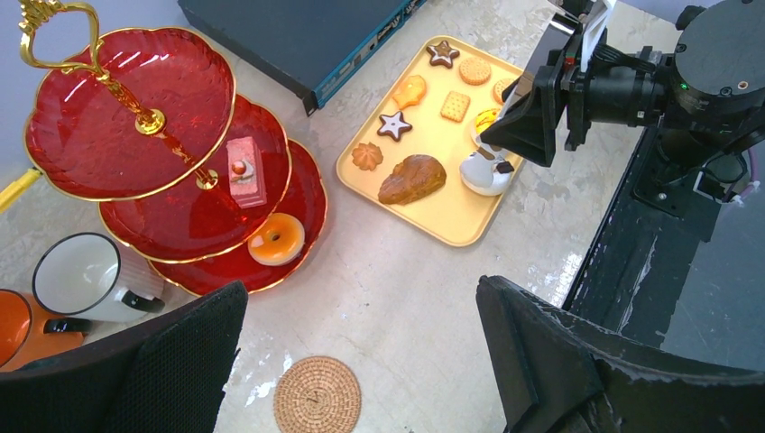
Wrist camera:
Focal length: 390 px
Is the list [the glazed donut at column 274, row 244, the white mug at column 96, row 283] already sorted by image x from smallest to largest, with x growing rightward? no
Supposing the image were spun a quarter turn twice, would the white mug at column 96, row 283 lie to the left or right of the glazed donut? right
